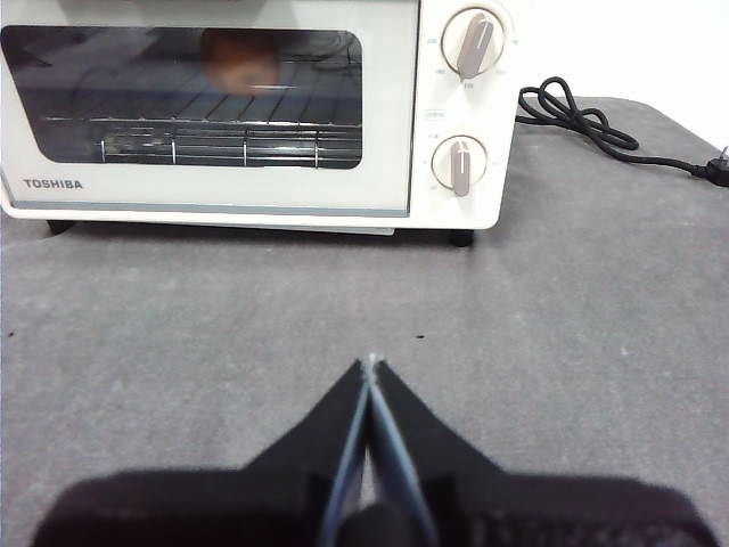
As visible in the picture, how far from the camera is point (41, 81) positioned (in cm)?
32.3

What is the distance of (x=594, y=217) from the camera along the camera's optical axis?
0.451m

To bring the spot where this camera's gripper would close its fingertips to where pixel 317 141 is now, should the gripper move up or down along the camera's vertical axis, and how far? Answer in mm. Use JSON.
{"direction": "up", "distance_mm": 112}

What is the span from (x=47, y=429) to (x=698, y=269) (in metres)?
0.431

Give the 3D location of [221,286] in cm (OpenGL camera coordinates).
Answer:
(-10.4, -1.0, -35.0)

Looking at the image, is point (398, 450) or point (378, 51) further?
point (378, 51)

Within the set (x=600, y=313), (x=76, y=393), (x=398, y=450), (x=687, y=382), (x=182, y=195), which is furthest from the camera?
(x=182, y=195)

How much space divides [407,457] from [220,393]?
0.695ft

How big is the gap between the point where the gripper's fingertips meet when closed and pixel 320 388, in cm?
15.3

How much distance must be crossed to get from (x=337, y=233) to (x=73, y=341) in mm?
198

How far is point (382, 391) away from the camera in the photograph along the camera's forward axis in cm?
10.9

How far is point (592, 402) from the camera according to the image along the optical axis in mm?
276

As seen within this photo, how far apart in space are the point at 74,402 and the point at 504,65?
302mm

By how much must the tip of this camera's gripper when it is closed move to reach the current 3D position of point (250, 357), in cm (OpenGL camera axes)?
(-7.1, -2.3, -16.2)

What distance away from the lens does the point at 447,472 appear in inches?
3.10

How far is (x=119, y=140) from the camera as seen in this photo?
0.345 meters

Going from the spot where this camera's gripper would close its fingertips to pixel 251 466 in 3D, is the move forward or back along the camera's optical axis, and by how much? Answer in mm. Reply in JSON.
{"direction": "back", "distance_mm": 53}

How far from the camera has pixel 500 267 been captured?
0.381 metres

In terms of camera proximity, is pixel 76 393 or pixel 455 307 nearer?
pixel 76 393

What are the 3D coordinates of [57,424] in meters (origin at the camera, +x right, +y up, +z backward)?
(-0.156, -0.075, -0.254)

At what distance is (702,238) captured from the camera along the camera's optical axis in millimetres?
422

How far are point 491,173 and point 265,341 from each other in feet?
0.603

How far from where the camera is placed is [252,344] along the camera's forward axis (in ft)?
1.002

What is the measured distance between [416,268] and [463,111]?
115 millimetres

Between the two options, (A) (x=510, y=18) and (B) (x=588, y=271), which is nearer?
(A) (x=510, y=18)

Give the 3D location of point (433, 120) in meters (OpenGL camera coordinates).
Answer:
(0.038, 0.096, -0.326)

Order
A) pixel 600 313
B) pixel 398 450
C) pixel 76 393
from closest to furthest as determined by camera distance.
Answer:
pixel 398 450 < pixel 76 393 < pixel 600 313
